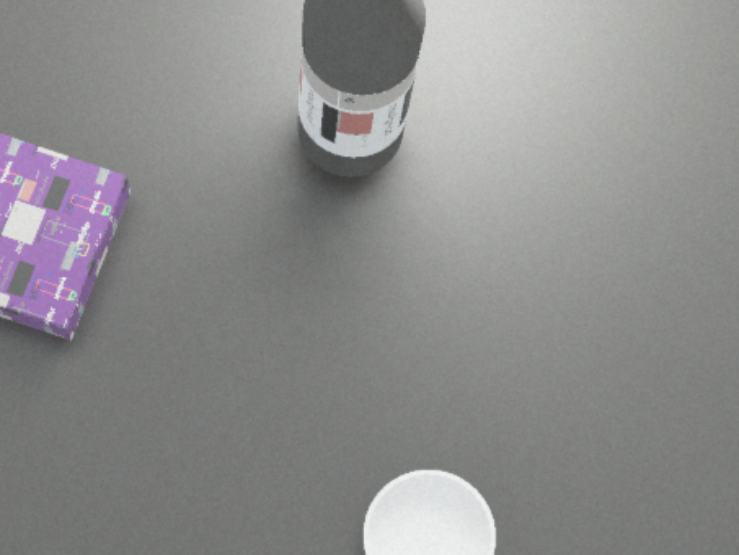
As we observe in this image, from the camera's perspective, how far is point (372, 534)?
3.736 feet

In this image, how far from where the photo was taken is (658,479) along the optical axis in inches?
46.22

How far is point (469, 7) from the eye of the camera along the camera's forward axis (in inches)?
49.88

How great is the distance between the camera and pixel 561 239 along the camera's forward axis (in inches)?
48.01

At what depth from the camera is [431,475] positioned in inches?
45.11

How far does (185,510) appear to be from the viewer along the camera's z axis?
1.150 meters

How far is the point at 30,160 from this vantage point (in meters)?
1.178
